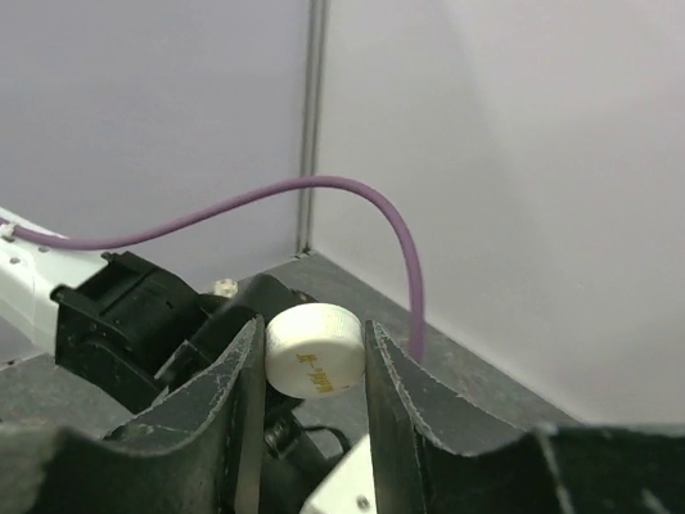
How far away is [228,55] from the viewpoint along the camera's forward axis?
2.934ft

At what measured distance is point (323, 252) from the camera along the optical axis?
118.6 centimetres

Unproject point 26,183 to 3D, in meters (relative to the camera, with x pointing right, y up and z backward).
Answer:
(-0.484, 0.113, -0.746)

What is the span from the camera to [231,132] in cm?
96.8

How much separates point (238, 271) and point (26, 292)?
33.10 inches

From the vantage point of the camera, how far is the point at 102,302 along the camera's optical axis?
29.7cm

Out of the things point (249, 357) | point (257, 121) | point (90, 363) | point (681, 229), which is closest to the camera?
point (249, 357)

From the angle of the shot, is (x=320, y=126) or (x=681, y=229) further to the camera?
(x=320, y=126)

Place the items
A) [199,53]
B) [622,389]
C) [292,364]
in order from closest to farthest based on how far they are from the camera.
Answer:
[292,364], [622,389], [199,53]

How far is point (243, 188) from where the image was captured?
1034mm

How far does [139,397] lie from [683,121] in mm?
670

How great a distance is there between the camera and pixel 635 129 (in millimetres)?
656

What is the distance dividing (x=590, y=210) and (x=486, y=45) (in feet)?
0.952

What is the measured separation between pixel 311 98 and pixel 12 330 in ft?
2.328

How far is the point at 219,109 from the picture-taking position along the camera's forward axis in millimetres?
926

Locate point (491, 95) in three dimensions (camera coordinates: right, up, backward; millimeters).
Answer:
(230, 249, -784)

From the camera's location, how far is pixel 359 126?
100.0 cm

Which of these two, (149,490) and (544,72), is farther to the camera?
(544,72)

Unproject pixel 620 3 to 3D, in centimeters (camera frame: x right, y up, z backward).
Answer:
(34.3, 31.4, -63.1)

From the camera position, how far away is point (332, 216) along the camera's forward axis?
113.6 cm

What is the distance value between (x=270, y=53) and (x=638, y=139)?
2.101 feet

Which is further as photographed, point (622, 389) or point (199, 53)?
point (199, 53)

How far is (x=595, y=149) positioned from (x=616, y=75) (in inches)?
3.80
